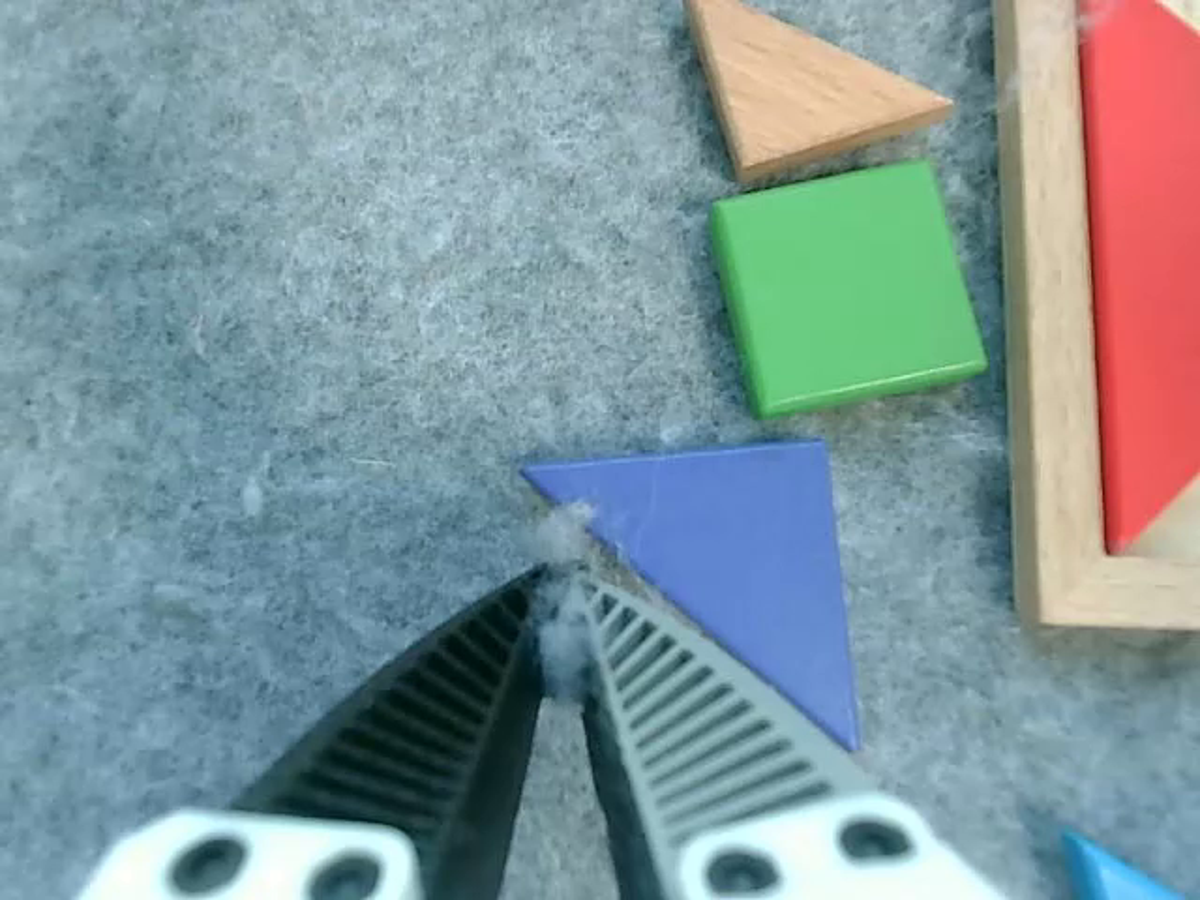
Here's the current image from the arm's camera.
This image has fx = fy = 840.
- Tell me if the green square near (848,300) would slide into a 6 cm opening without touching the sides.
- yes
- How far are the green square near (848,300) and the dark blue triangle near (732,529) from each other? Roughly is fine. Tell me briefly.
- 4 cm or so.
